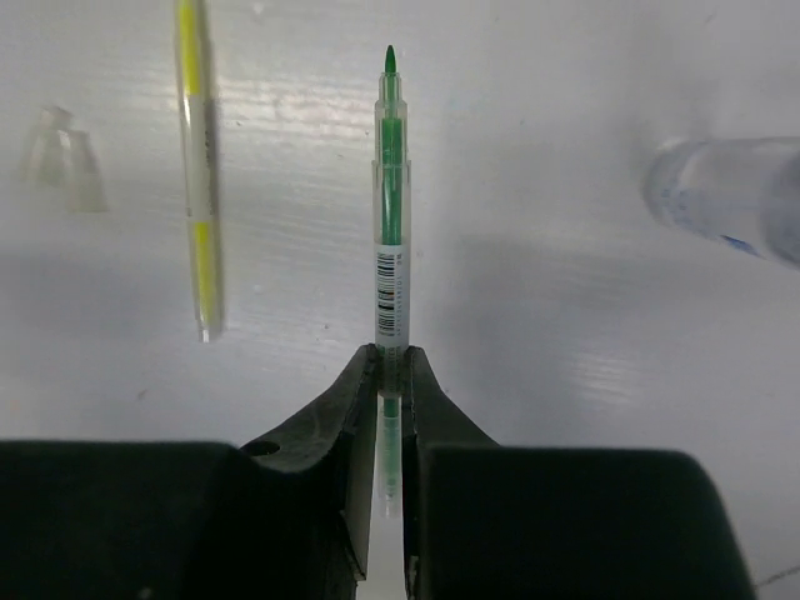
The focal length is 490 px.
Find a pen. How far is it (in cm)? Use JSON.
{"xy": [193, 49], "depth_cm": 18.5}
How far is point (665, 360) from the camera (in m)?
0.20
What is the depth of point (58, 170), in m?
0.20
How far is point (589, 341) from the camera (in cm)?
20.5
